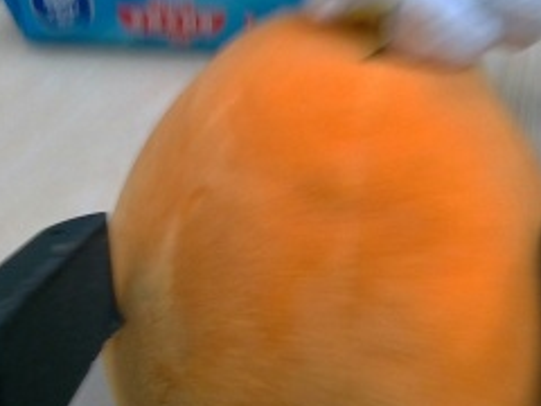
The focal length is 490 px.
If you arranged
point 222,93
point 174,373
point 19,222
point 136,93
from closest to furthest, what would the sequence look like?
point 174,373
point 222,93
point 19,222
point 136,93

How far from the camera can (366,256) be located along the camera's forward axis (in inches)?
3.49

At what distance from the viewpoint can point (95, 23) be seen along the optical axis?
0.924 feet

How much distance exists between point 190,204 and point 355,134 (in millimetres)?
35

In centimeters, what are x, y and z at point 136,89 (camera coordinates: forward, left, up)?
(27.5, 7.5, 6.4)

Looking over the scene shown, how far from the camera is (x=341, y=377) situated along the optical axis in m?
0.084

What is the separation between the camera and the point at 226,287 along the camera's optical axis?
0.298 feet

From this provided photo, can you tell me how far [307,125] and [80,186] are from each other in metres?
0.159

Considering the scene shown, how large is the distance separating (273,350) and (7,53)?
0.289 meters

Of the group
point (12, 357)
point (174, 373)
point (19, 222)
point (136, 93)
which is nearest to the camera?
point (12, 357)

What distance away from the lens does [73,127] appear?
25.1cm

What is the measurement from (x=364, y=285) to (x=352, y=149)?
0.025 metres

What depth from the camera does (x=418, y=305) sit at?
87mm

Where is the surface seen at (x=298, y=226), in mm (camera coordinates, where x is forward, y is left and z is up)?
(91, -5, -4)

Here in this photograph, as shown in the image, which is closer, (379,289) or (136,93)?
(379,289)

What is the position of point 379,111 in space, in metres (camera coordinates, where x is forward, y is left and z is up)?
(0.095, -0.021, 0.018)

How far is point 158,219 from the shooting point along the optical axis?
9.6 centimetres

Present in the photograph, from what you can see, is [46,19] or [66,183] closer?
[66,183]

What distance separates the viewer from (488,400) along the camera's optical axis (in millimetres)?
87

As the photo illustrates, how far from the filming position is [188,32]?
285 millimetres

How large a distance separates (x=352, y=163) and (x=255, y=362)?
4.0cm

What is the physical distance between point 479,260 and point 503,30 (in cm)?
6.0
